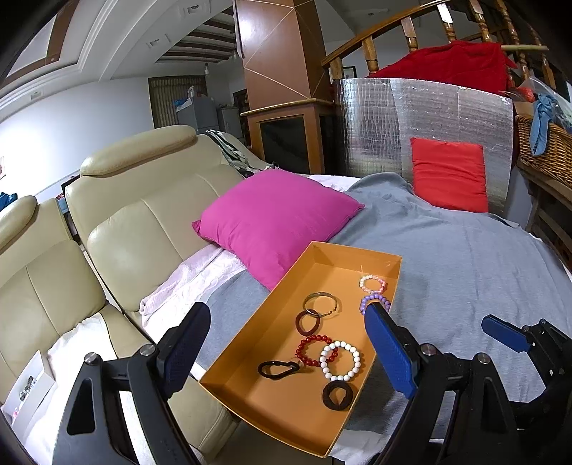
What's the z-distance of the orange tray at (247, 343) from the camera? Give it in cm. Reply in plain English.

The distance between the lens and the orange tray at (247, 343) is 33.2 cm.

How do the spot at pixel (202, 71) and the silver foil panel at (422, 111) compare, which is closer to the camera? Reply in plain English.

Weighing the spot at pixel (202, 71) against the silver foil panel at (422, 111) for camera distance, the nearer is the silver foil panel at (422, 111).

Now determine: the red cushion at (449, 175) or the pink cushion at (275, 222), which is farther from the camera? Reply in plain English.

Of the red cushion at (449, 175) and the pink cushion at (275, 222), the one sitting further away is the red cushion.

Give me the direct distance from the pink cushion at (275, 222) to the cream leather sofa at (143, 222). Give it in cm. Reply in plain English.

The cream leather sofa at (143, 222) lies at a distance from the pink cushion at (275, 222) of about 39.8 cm.

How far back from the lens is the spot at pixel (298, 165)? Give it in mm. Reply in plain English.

The depth of the spot at pixel (298, 165) is 1117 mm.

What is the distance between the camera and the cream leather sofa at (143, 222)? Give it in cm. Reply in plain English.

The cream leather sofa at (143, 222) appears at a camera distance of 54.9 cm.

